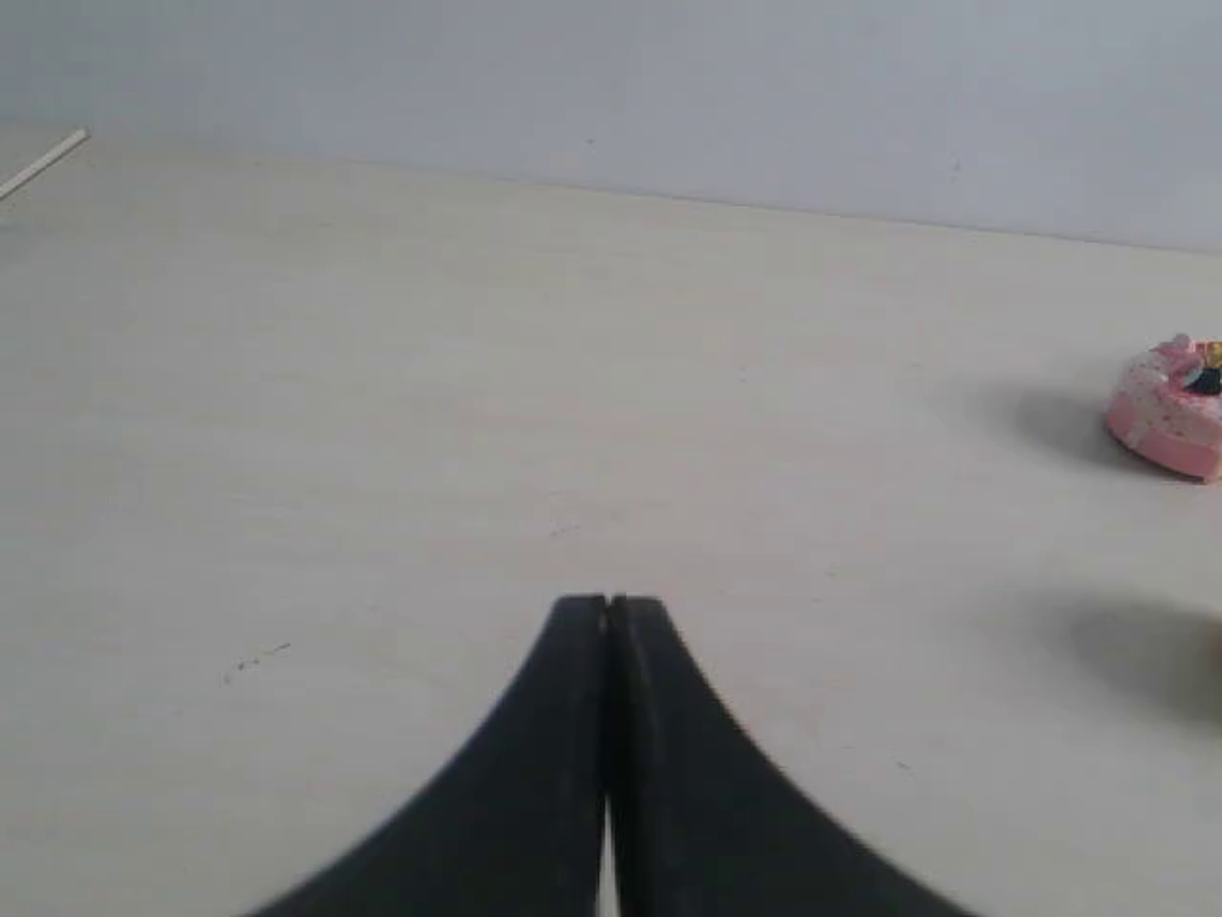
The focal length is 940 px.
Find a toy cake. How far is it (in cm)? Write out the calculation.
Pixel: (1167, 407)
Opposite edges: (1162, 342), (1162, 469)
Size in pixels = 469 − 342 = 127 px
True size ≈ 5.6 cm
Distance = focal length × true size / size in pixels = 940 × 5.6 / 127 = 41.4 cm
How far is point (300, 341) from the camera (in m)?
0.436
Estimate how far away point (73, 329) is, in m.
0.426
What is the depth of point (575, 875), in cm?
6.2
